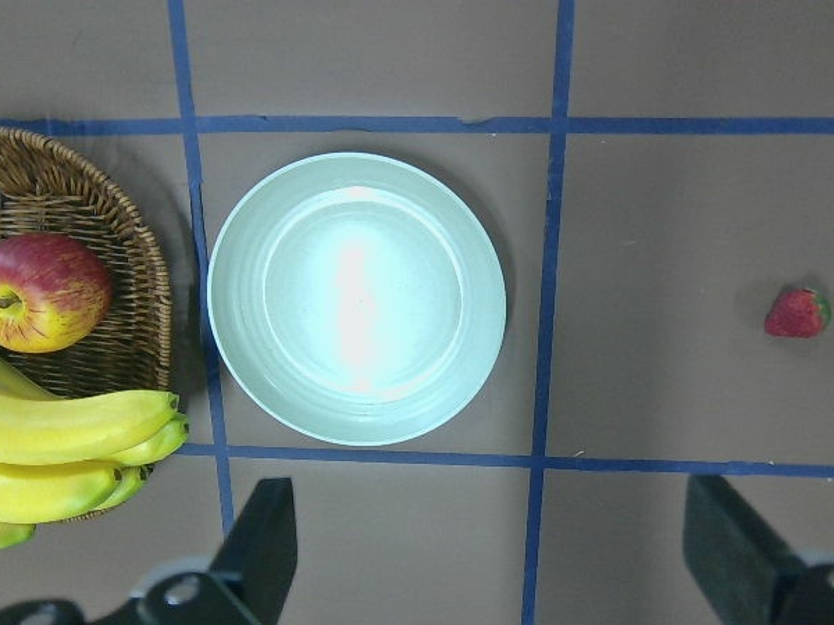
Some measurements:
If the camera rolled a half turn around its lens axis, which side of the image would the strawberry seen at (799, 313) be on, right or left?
left
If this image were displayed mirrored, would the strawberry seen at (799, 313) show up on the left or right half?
left
